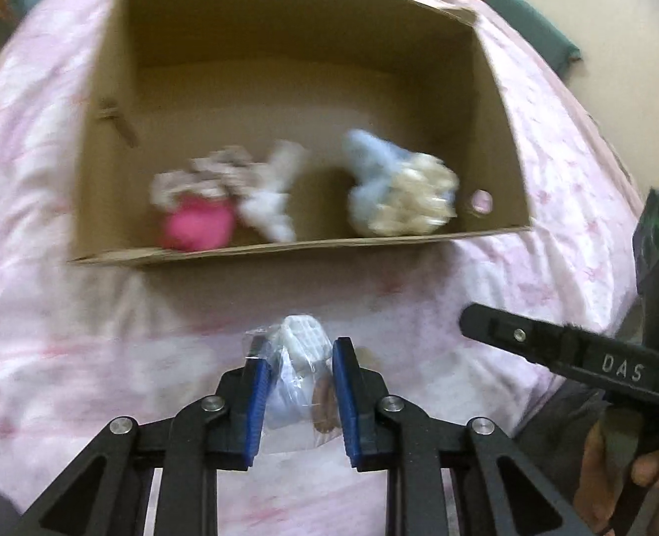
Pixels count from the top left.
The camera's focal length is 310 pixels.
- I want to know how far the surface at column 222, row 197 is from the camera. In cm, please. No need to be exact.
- 19 centimeters
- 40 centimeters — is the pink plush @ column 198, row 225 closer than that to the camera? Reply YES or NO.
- YES
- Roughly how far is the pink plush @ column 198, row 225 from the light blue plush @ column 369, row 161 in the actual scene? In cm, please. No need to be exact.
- 12 centimeters
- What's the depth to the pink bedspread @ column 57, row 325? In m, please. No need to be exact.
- 0.15 meters
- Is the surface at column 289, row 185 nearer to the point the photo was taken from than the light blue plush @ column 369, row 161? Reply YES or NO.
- NO
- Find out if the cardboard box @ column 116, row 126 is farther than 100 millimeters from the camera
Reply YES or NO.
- YES
